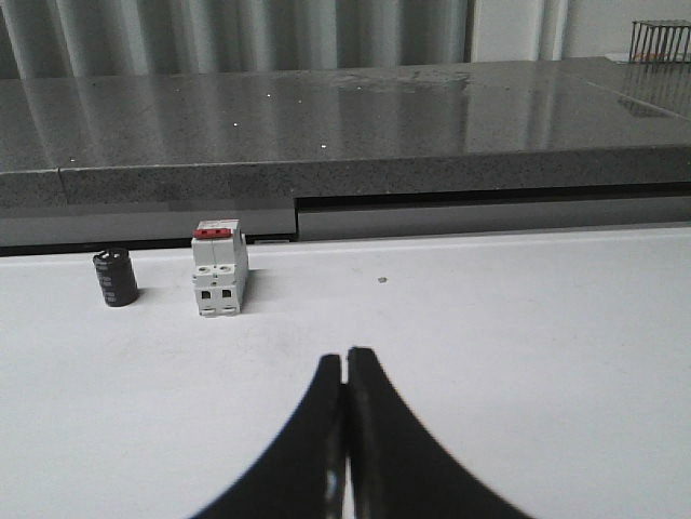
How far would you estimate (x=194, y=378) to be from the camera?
0.39 metres

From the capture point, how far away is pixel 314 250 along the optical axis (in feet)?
1.87

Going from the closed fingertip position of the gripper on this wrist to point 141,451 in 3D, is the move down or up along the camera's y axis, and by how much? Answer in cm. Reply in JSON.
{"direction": "down", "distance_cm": 9.6}

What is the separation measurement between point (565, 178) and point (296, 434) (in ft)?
1.76

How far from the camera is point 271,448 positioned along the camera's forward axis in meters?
0.08

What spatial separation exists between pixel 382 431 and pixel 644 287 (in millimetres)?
489

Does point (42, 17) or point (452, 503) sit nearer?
point (452, 503)

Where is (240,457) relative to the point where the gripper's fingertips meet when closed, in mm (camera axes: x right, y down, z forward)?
(-65, 97, 212)

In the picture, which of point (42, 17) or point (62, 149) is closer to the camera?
point (62, 149)

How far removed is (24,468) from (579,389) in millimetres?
363

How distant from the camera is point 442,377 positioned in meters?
0.39

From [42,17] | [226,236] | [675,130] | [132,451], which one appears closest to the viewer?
[132,451]

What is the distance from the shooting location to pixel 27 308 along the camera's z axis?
0.49 m

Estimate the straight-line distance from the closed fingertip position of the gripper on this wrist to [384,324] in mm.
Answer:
334

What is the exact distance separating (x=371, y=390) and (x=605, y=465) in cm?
28.8

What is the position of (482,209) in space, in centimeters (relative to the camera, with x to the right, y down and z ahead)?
(15.4, -4.1, 58.5)

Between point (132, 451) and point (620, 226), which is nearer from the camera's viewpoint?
point (132, 451)

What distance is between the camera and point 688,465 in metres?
0.31

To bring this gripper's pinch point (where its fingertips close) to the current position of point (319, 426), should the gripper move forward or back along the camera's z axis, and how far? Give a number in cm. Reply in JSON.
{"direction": "back", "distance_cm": 3.4}

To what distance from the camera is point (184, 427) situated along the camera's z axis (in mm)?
352

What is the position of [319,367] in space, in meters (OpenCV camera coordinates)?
(-0.004, 0.023, 0.102)

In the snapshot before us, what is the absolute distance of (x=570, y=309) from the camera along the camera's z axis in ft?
1.51

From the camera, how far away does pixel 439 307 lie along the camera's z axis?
1.533 feet

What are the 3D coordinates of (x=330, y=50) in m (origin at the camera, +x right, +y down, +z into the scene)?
(-0.023, -0.402, 1.094)

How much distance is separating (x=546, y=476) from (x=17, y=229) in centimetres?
54.7

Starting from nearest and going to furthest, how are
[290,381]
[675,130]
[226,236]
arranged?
[290,381] → [226,236] → [675,130]

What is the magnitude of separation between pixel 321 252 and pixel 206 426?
250 mm
